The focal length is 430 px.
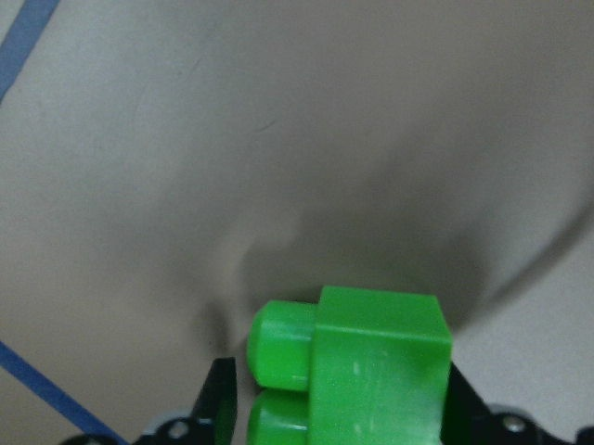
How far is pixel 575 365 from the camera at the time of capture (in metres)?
0.142

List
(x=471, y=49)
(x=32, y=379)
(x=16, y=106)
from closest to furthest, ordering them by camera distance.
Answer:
(x=471, y=49)
(x=16, y=106)
(x=32, y=379)

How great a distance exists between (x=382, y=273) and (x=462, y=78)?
0.215 ft

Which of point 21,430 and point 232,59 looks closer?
point 232,59

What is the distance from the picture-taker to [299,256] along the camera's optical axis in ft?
0.484

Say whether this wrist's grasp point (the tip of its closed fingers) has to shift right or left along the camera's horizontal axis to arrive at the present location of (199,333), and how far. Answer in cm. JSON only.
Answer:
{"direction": "left", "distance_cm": 4.9}

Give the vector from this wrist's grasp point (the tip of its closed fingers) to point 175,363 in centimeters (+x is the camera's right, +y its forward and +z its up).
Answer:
(-5.9, 0.4, 0.4)

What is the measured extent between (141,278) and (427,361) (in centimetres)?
10.3

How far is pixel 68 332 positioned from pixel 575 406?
0.614 ft

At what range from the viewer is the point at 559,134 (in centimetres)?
12.7

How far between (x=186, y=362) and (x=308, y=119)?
10.1 centimetres

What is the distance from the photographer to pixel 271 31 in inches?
5.22

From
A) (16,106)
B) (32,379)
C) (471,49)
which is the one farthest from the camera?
(32,379)

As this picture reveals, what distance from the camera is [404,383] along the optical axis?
0.383ft

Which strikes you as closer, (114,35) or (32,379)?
(114,35)

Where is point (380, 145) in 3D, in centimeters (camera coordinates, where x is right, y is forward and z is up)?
(2.6, 13.6, 2.5)

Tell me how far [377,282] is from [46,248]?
12.3cm

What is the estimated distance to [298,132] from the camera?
0.454ft

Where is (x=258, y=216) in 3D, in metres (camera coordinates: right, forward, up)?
(-0.014, 0.147, 0.003)

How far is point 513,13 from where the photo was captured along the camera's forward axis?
4.81 inches

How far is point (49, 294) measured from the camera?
166 millimetres

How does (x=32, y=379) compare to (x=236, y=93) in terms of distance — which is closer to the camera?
(x=236, y=93)

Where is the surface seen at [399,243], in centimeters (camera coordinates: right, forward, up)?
(3.3, 14.2, -0.6)

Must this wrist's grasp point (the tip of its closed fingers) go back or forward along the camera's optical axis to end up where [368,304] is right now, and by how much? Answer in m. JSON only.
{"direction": "back", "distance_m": 0.028}

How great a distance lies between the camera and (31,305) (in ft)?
0.552

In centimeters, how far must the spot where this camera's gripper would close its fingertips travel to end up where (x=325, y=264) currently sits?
4.6

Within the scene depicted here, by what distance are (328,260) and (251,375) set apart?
0.054m
